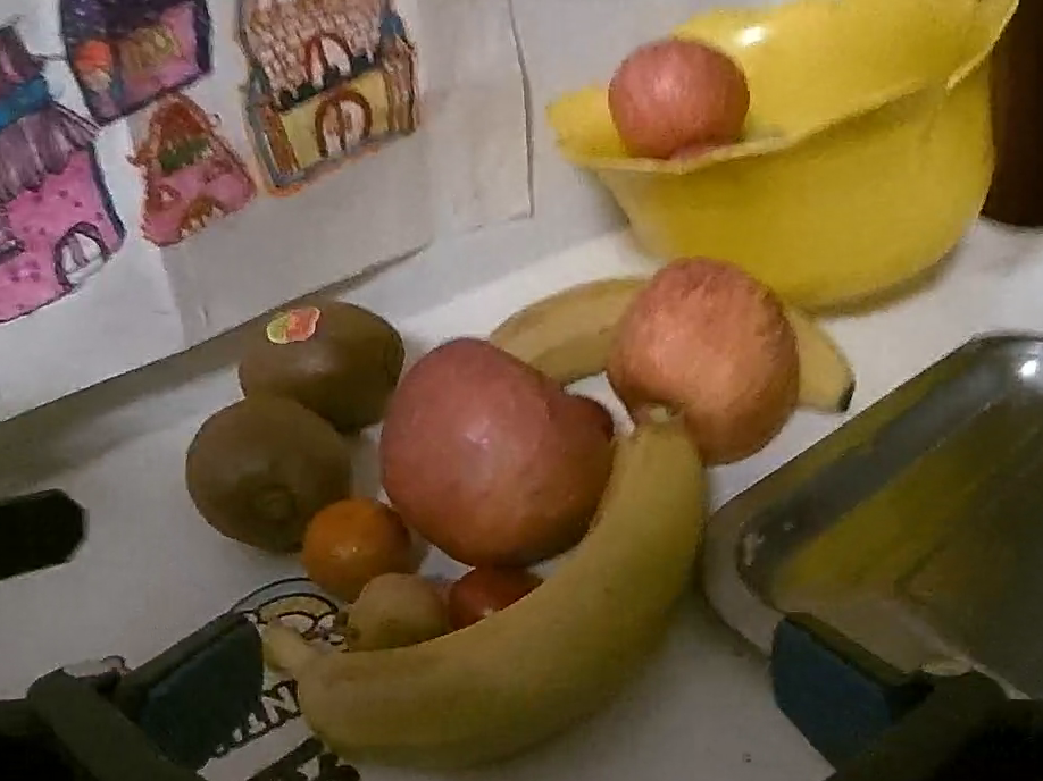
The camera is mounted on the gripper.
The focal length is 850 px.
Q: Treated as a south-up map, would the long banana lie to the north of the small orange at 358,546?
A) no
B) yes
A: B)
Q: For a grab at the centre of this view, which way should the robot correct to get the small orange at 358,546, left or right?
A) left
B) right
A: A)
